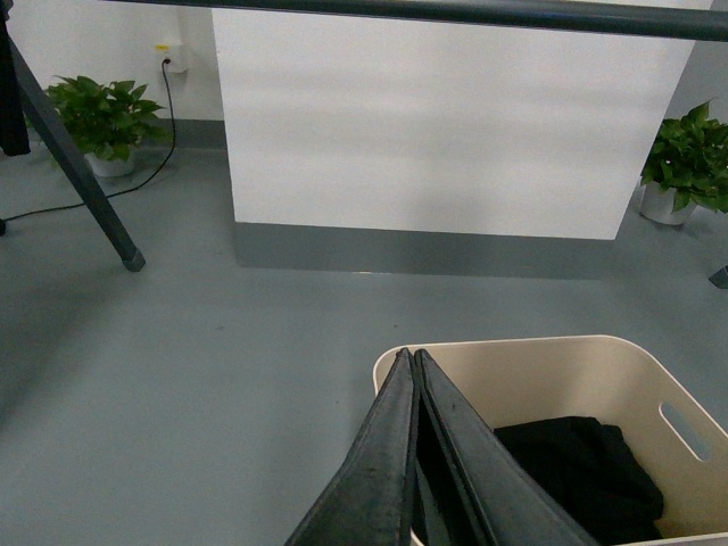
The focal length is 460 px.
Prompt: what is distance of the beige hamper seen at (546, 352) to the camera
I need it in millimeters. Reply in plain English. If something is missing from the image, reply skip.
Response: Depth: 600mm.

